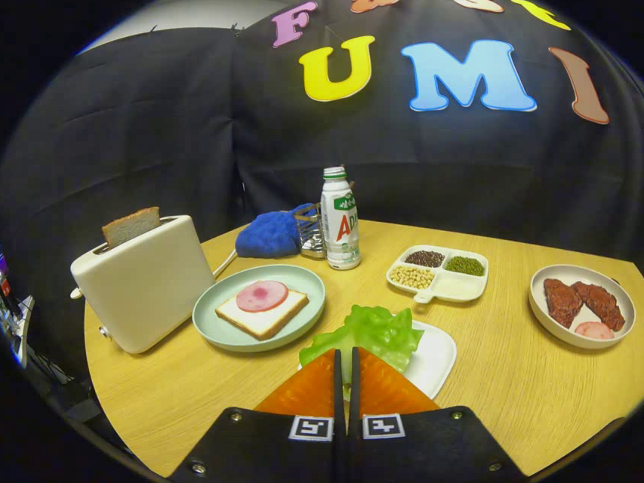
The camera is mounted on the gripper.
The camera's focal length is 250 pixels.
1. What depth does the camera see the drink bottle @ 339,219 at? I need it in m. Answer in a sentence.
From the lens, the drink bottle @ 339,219 is about 0.424 metres away.
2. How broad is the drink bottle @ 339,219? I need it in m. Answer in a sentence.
The span of the drink bottle @ 339,219 from edge to edge is 0.068 metres.
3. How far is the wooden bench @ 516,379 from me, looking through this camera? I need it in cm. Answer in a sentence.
From the viewpoint of this photo, the wooden bench @ 516,379 is 19.0 centimetres away.
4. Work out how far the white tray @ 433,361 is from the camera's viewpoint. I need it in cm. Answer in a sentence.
The white tray @ 433,361 appears at a camera distance of 23.7 centimetres.
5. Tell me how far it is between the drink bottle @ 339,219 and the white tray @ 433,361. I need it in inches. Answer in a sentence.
A straight line from the drink bottle @ 339,219 to the white tray @ 433,361 would be 11.7 inches long.
